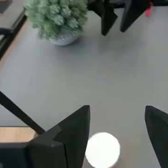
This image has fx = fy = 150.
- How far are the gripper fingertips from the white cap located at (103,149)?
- 10.5 cm.
